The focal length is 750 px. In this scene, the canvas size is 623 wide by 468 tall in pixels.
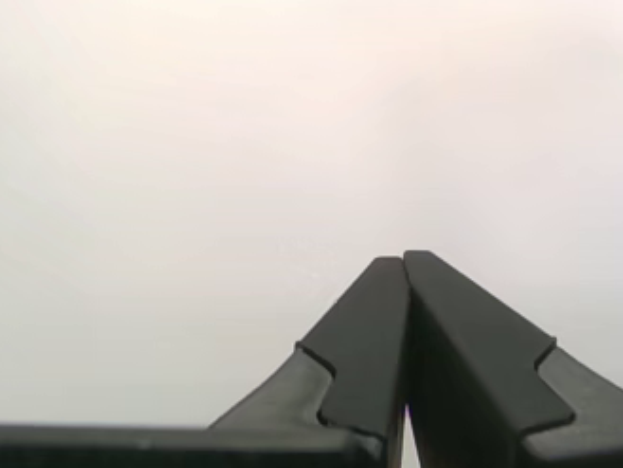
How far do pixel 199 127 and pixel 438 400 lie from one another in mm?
821

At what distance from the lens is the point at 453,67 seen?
86.2cm

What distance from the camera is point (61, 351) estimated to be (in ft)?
3.198

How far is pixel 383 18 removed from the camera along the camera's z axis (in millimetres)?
840

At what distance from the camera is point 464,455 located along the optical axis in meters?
0.076

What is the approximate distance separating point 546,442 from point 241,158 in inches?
33.43

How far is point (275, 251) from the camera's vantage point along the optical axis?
0.939 metres

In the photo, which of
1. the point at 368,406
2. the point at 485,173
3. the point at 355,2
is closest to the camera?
the point at 368,406

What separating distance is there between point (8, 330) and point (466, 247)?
586 mm

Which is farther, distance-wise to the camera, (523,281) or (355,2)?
(523,281)

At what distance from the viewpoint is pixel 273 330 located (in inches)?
38.49

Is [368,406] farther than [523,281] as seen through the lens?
No

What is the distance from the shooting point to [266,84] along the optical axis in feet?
2.832

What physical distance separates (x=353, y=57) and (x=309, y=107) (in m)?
0.078

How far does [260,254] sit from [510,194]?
12.61 inches

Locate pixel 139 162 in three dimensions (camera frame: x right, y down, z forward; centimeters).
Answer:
(-20.5, -8.7, 89.1)

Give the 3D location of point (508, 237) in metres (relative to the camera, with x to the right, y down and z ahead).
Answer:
(0.250, 0.004, 0.944)

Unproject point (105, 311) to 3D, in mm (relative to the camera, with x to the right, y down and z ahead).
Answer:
(-258, 95, 958)

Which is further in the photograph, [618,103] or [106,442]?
[618,103]

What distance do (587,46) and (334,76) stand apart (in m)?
0.304

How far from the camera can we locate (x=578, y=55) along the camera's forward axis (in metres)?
0.861

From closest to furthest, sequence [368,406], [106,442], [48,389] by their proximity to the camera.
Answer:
[106,442] → [368,406] → [48,389]

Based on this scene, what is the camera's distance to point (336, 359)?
73mm
